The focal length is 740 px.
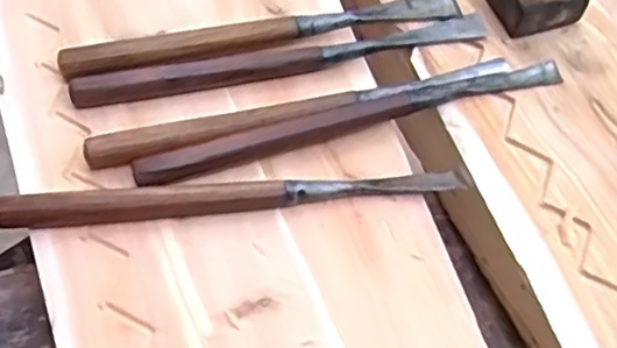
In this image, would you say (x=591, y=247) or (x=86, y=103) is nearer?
(x=591, y=247)

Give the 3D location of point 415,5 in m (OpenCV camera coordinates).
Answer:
(0.070, -0.110, 0.484)

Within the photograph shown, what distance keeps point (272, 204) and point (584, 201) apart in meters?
0.173

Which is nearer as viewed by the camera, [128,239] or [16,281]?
[128,239]

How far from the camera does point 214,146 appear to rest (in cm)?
41.9

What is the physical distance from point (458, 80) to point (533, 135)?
5.5 centimetres

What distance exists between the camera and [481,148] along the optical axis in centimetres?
43.0

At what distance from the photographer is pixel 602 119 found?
17.34 inches

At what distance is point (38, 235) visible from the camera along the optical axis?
0.398 m

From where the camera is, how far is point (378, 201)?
417 millimetres

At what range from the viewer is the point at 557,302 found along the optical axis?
1.257ft

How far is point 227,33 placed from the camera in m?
0.463

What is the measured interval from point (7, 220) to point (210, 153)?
0.113m

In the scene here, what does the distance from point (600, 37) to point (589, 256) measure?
0.158m

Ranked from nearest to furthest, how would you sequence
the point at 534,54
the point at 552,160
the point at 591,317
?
the point at 591,317
the point at 552,160
the point at 534,54

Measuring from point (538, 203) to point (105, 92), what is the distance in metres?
0.259

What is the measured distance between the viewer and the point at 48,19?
1.601 ft

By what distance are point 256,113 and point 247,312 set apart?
4.67 inches

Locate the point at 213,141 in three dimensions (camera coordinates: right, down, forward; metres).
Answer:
(-0.054, -0.018, 0.419)

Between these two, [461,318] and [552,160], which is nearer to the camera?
[461,318]

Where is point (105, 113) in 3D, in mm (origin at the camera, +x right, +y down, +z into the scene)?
(-123, -37, 446)

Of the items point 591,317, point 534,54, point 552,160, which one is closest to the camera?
point 591,317

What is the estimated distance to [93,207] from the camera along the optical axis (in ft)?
1.308
